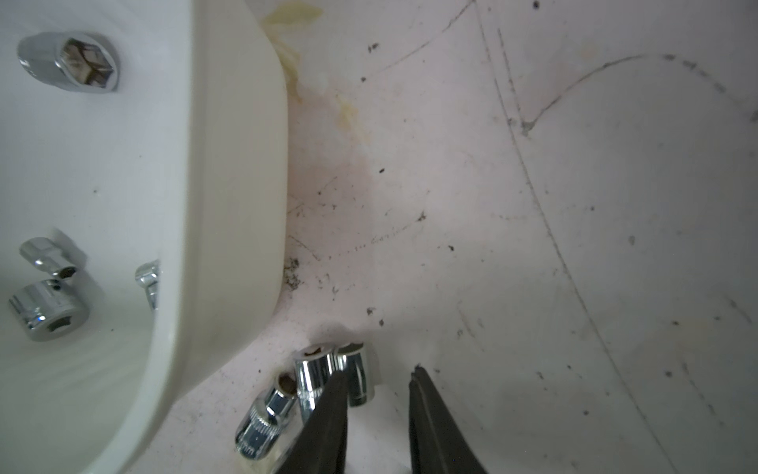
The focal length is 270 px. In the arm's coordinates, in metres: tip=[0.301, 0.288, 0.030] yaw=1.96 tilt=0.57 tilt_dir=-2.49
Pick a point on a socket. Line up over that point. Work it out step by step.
Socket: at (354, 376)
Going straight down, the gripper lands at: (383, 366)
Offset right in the image ≈ -0.009 m
Offset up in the image ≈ 0.001 m
Image right, in the arm's axes = (cos(yaw), sin(yaw)) = (cos(1.96), sin(1.96)) = (-0.379, 0.925)
Image up, in the arm's axes = (-sin(yaw), cos(yaw)) = (-0.925, -0.379)
Move = offset right × image right + offset up × image up = -0.009 × (-0.379, 0.925) + 0.001 × (-0.925, -0.379) = (0.002, -0.009) m
New position = tip + move = (0.301, 0.288) + (0.002, -0.009) = (0.303, 0.279) m
Length of the move = √(0.002² + (-0.009)²) = 0.009 m
Already lined up (within 0.02 m)? 0.009 < 0.02, so yes
